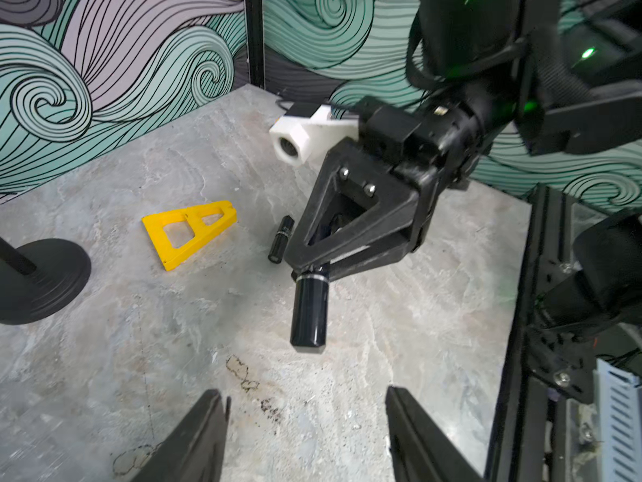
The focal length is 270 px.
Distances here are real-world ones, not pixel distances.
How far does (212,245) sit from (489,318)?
40.3 cm

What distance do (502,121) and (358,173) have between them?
0.371ft

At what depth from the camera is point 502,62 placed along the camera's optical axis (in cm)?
18.0

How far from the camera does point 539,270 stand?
0.439 meters

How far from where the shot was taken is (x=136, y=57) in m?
0.509

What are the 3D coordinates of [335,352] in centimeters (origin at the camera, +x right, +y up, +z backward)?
(1.6, -12.6, -32.7)

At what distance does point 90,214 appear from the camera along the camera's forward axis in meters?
0.404

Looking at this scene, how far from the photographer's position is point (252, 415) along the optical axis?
0.902ft

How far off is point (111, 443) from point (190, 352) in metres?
0.098

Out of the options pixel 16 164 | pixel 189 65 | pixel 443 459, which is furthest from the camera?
pixel 189 65

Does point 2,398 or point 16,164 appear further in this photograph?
point 16,164

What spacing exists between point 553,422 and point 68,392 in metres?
0.521

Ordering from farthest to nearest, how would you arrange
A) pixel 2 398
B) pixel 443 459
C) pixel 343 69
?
pixel 343 69
pixel 2 398
pixel 443 459

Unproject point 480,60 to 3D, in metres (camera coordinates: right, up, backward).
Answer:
(0.098, 0.105, -0.178)

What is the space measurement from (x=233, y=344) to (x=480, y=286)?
35.9 centimetres

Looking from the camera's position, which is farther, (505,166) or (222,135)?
(505,166)

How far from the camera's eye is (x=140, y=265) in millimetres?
362

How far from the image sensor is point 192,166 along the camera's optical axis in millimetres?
502

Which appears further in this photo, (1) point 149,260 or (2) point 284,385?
(1) point 149,260

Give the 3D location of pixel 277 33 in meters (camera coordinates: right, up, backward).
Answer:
(-0.112, 0.489, -0.695)

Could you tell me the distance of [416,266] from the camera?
0.426m

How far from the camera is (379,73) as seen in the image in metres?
0.632

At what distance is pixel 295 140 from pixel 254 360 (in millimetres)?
230
